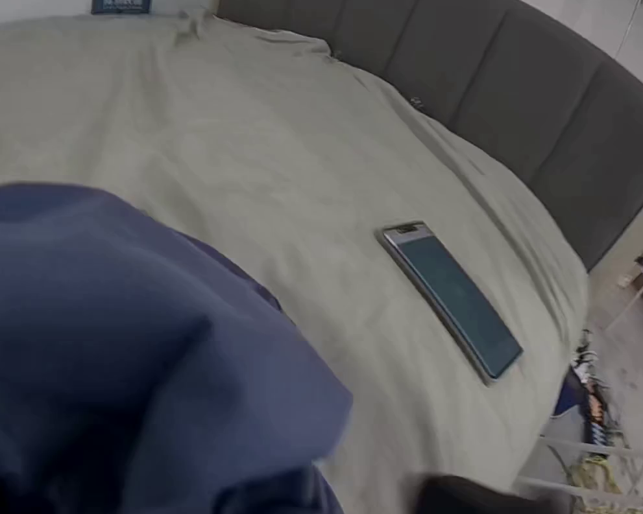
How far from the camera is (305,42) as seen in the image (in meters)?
0.695

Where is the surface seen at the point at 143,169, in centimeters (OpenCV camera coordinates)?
(-13.5, -7.2, 26.2)

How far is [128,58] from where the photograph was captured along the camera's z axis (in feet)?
1.430

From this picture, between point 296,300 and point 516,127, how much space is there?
19.75 inches

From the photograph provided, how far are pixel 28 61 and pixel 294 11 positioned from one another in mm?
587

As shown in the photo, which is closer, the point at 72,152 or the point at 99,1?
the point at 72,152

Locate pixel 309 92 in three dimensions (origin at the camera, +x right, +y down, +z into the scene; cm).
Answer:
(-0.6, -24.8, 53.2)

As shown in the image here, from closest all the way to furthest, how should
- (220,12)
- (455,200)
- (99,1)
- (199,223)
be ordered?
(199,223), (455,200), (99,1), (220,12)

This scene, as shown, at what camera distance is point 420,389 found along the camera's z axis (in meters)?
0.239

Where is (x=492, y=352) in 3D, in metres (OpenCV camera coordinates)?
(0.149, 0.074, 0.295)

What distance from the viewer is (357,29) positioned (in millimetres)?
663

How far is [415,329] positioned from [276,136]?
24.4 centimetres

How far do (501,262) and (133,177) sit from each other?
39.7cm

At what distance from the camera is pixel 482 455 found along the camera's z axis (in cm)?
23.1

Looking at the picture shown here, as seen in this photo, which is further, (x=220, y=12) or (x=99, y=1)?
(x=220, y=12)

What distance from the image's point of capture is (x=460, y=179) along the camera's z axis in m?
0.522

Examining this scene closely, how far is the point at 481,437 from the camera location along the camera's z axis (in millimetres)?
240

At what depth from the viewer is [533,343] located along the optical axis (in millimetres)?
350

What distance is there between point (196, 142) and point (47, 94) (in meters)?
0.196

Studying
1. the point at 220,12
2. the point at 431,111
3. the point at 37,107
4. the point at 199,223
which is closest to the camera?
the point at 199,223

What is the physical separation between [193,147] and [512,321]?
34.8 centimetres

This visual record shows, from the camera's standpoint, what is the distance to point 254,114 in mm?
408

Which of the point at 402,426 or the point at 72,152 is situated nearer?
the point at 402,426
